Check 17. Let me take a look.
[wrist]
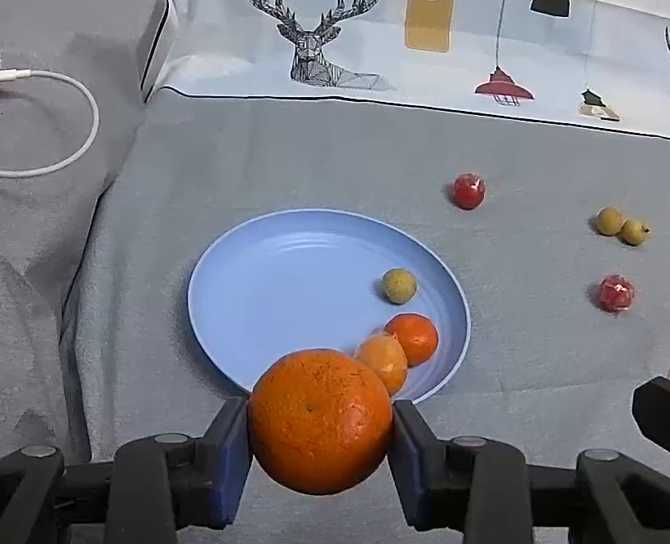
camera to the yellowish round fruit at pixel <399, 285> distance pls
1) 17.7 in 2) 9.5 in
1)
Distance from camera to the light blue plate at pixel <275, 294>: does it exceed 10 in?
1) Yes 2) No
1)
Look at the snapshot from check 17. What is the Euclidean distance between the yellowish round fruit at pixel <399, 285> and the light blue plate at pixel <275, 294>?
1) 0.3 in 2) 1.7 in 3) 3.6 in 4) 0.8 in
3)
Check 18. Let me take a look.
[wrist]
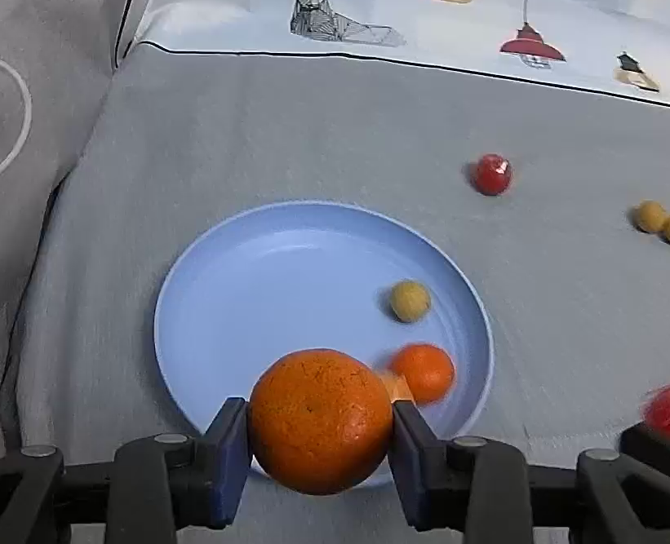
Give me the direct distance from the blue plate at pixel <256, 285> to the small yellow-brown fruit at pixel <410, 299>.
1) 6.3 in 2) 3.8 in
2)
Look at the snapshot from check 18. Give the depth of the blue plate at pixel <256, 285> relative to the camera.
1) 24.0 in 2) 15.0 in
2)
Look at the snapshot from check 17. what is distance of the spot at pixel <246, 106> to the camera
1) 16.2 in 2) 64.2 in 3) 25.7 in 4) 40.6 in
3)
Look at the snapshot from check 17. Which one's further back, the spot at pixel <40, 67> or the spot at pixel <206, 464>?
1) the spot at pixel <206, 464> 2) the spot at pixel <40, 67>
2)
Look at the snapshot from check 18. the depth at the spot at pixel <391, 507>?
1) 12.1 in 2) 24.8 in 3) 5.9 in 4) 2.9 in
1)
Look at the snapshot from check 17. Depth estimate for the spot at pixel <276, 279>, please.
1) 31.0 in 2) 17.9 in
2)
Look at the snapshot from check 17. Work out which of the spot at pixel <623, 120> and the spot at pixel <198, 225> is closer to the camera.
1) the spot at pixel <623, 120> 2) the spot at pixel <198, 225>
2)
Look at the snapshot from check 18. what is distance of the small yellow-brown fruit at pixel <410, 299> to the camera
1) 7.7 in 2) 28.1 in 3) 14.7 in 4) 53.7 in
3)
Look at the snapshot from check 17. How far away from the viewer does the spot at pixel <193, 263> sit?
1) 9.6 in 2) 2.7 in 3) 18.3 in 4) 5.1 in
3)
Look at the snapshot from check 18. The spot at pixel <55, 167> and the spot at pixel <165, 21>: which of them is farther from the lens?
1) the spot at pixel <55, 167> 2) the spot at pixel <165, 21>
2)
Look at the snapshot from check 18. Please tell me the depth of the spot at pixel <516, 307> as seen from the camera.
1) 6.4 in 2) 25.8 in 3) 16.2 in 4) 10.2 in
3)
